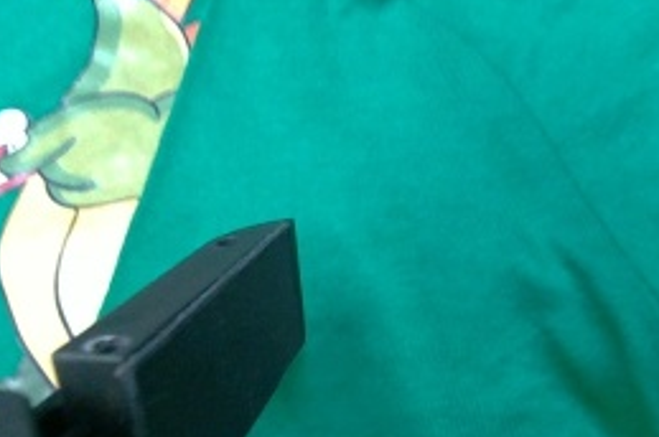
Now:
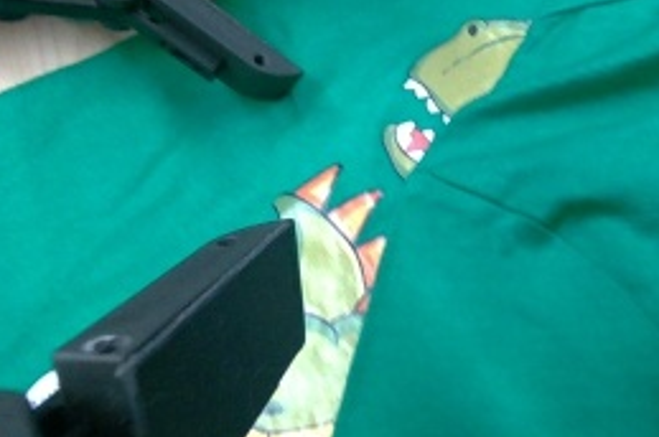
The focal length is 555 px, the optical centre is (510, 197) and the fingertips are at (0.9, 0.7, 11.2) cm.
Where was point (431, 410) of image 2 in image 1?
[252, 165]
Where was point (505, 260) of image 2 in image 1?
[340, 20]
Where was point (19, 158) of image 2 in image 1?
out of view
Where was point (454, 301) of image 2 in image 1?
[284, 63]
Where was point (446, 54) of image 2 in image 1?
out of view
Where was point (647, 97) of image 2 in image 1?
out of view
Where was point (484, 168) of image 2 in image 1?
out of view
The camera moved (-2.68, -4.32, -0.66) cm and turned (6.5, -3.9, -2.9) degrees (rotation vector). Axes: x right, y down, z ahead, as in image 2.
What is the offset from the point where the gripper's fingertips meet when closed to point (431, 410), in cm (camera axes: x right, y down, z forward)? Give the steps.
Match in image 1: (252, 165)
Lens distortion: small
Corrected for the turn = (252, 165) rotated by (-6.5, 3.9, 2.9) degrees = (297, 216)
Parallax in y = 216 − 410 = -194 px
Pixels from centre = 216 − 197 = 19 px
Depth = (focal length × move down − pixels from centre × move ahead) ÷ parallax = (555 × (-4.32) − 19 × (-0.66)) ÷ (-194) = (-2397.6 − (-12.54)) ÷ (-194) = -2385.06 ÷ (-194) = 12.3 cm
Right of the camera = (x − centre x) × depth ÷ focal length = (431 − 510) × 12.3 ÷ 555 = -1.8 cm
Down from the camera = (y − centre y) × depth ÷ focal length = (410 − 197) × 12.3 ÷ 555 = 4.7 cm
From the fingertips = (right, down, depth) − fingertips = (-1.8, 4.7, 12.3) − (0.9, 0.7, 11.2) = (-2.7, 4.0, 1.1) cm
If I closed now, would that point be between the fingertips? no
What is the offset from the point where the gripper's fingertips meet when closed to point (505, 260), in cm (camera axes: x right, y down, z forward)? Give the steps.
Match in image 1: (340, 20)
Lens distortion: small
Corrected for the turn = (340, 20) rotated by (-6.5, 3.9, 2.9) degrees = (392, 83)
Parallax in y = 83 − 260 = -177 px
Pixels from centre = 83 − 197 = -114 px
Depth = (focal length × move down − pixels from centre × move ahead) ÷ parallax = (555 × (-4.32) − (-114) × (-0.66)) ÷ (-177) = (-2397.6 − 75.24) ÷ (-177) = -2472.84 ÷ (-177) = 14.0 cm
Right of the camera = (x − centre x) × depth ÷ focal length = (505 − 510) × 14.0 ÷ 555 = -0.1 cm
Down from the camera = (y − centre y) × depth ÷ focal length = (260 − 197) × 14.0 ÷ 555 = 1.6 cm
From the fingertips = (right, down, depth) − fingertips = (-0.1, 1.6, 14.0) − (0.9, 0.7, 11.2) = (-1.0, 0.9, 2.8) cm
If I closed now, would that point be between the fingertips? no
